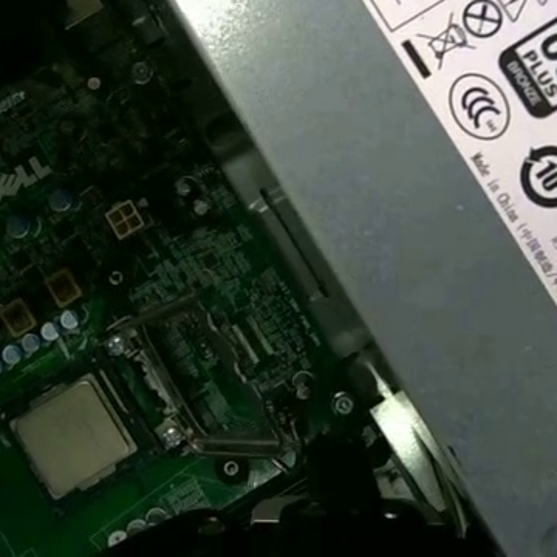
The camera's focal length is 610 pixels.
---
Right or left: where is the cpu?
left

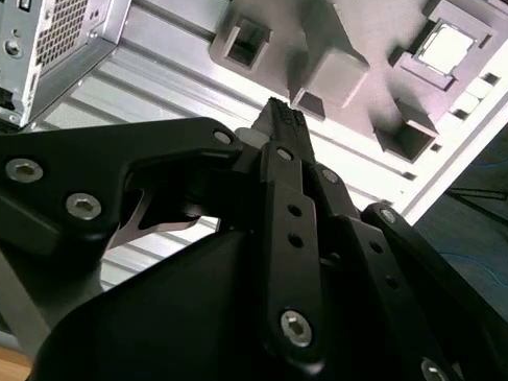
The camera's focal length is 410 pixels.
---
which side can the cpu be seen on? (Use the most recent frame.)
right

